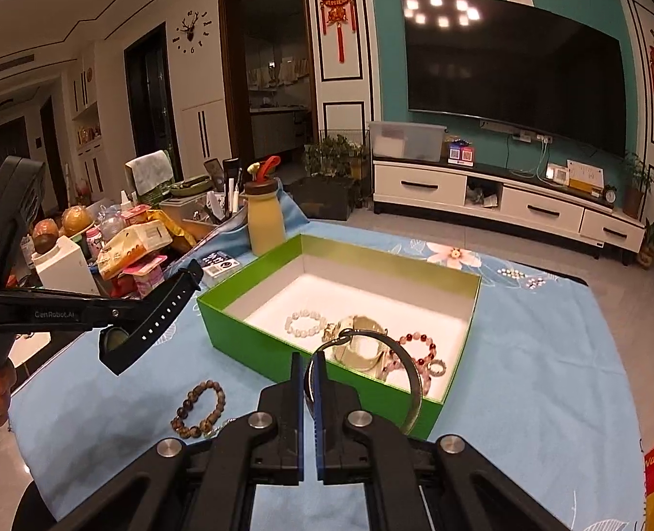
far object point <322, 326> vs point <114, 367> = point <322, 326>
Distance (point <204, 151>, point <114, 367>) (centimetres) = 304
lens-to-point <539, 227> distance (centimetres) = 153
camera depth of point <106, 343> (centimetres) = 16
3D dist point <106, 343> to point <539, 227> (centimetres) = 206
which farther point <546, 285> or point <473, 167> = point <473, 167>
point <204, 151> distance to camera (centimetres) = 271
